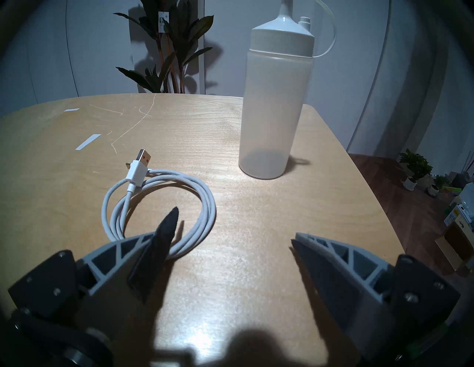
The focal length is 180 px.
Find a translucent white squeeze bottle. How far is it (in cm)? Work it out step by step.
Pixel: (274, 102)
Edge pixels: (245, 86), (307, 92)
Size in pixels = sqrt((307 - 245)**2 + (92 - 86)**2) = 62 px
Physical size ~ 4.8 cm
Depth = focal length * physical size / size in pixels = 180 * 4.8 / 62 = 13.9 cm
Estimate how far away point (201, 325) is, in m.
0.088
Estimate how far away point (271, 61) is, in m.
0.113
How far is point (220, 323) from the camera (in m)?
0.089
